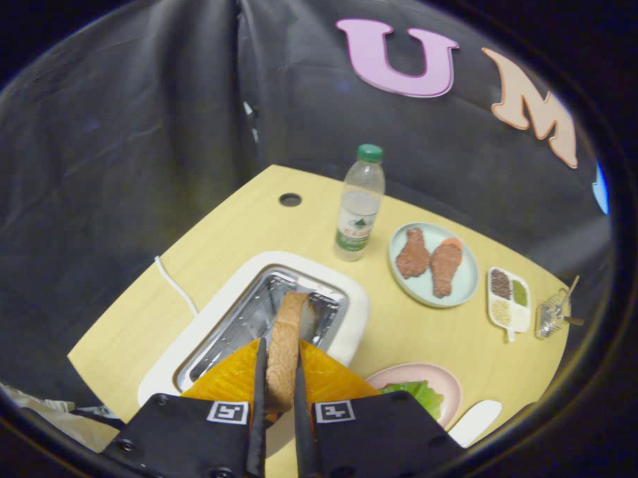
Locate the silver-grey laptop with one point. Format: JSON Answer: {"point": null}
